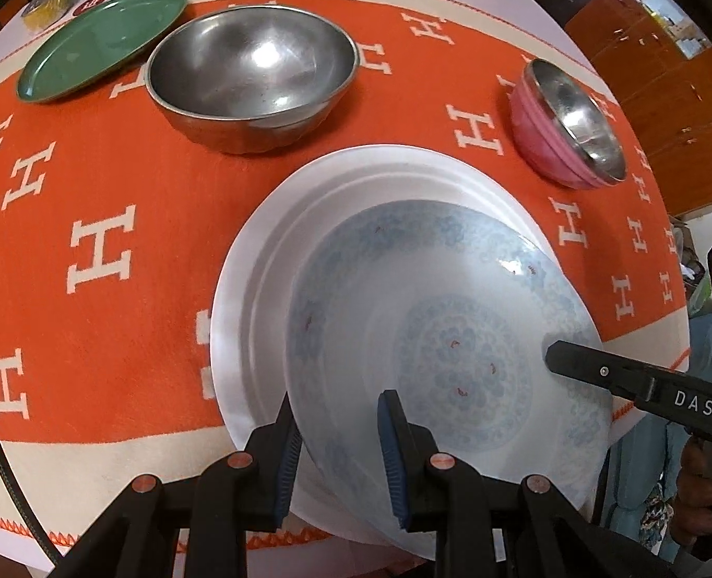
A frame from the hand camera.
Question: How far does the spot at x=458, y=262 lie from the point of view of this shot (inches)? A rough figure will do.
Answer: 6

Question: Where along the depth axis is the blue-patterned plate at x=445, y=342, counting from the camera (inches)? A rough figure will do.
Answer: 6

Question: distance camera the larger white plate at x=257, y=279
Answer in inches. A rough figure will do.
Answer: 6

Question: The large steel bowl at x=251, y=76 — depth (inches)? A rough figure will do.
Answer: 6

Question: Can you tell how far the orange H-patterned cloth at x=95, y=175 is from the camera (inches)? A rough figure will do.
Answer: 6

